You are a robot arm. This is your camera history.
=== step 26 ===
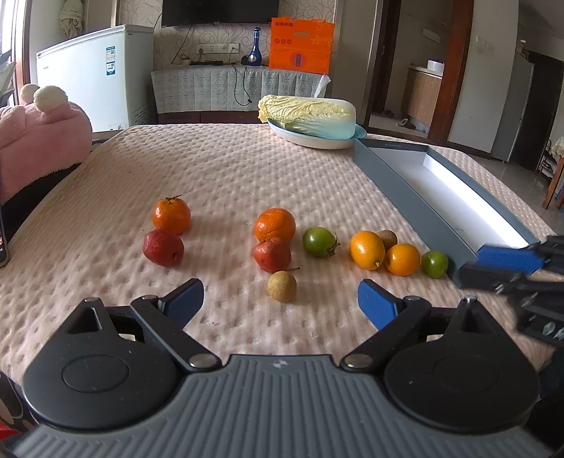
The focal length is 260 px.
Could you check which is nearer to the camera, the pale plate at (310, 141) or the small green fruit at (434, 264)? Looks like the small green fruit.
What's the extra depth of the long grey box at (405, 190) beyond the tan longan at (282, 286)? Close to 12.2 cm.
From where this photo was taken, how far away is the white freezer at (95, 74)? Looks like 119.9 cm.
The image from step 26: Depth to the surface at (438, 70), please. Somewhere near 237.7 cm.
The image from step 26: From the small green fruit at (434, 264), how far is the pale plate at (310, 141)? Roughly 30.6 cm.
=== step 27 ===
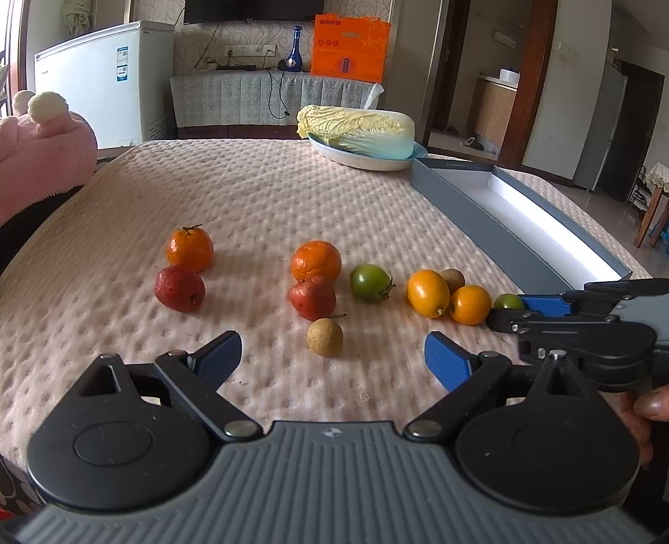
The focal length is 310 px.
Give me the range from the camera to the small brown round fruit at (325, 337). Close to 18.7 cm.
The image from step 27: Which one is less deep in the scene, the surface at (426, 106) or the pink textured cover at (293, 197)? The pink textured cover at (293, 197) is nearer.
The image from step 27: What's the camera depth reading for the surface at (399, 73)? 186.8 cm from the camera.
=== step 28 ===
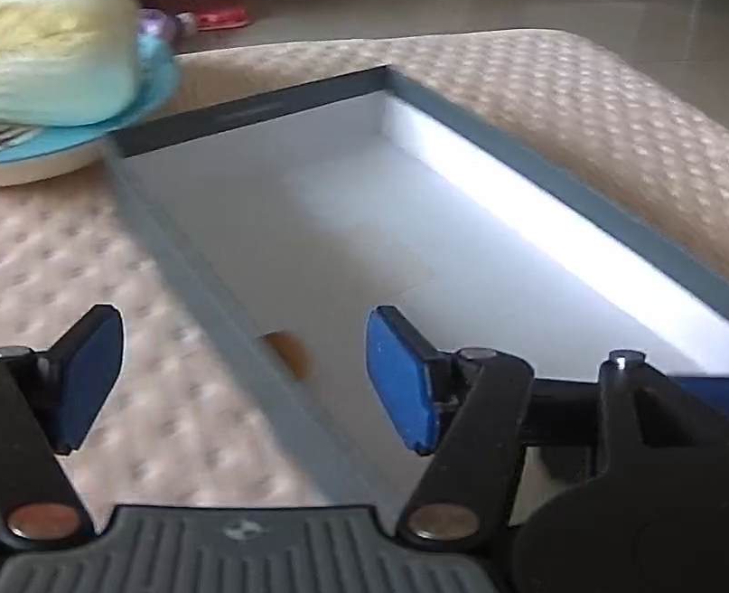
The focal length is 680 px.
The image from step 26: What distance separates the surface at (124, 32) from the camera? Roughly 108.3 cm from the viewpoint.
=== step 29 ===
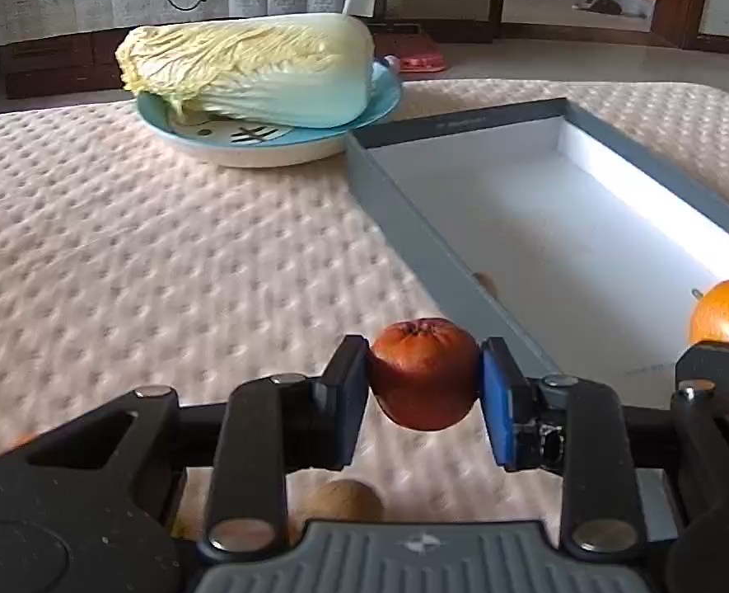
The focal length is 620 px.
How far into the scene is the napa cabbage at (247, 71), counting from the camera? It's 40.8 cm away.
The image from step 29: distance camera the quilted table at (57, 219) Somewhere near 36.0 cm.
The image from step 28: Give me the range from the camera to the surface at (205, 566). 5.6 cm.
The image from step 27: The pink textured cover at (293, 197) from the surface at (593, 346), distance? approx 33.4 cm
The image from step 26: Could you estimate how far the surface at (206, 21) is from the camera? Estimated at 155.2 cm.
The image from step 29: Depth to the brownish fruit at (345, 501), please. Estimated at 20.2 cm.
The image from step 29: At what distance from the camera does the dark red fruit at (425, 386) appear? About 14.3 cm from the camera.
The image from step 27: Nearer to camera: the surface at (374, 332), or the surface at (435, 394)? The surface at (435, 394) sits closer.
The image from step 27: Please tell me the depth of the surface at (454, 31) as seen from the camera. Approximately 256.4 cm.
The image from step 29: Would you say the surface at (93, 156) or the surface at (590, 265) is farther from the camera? The surface at (93, 156), by depth.
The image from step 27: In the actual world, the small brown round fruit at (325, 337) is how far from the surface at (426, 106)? About 231.1 cm apart.
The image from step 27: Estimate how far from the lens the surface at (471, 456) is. 4.6 cm or so.
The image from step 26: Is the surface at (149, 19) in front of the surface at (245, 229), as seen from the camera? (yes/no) No
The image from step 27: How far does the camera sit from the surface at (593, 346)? 12.2 cm.
